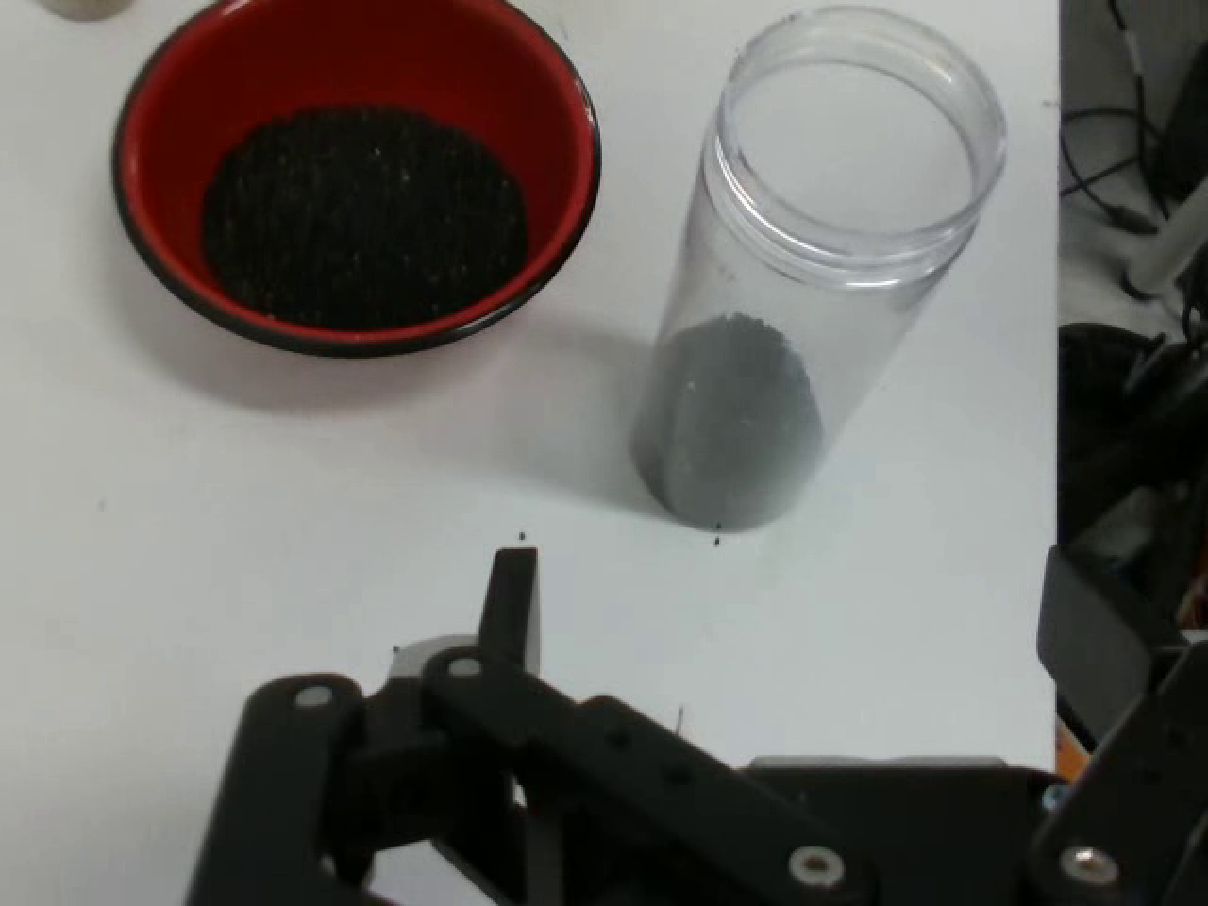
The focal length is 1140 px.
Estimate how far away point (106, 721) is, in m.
0.35
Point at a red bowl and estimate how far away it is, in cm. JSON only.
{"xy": [472, 65], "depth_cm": 41.5}
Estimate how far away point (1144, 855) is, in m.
0.10
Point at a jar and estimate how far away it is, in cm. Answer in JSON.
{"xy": [854, 159], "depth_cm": 24.1}
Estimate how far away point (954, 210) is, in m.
0.24
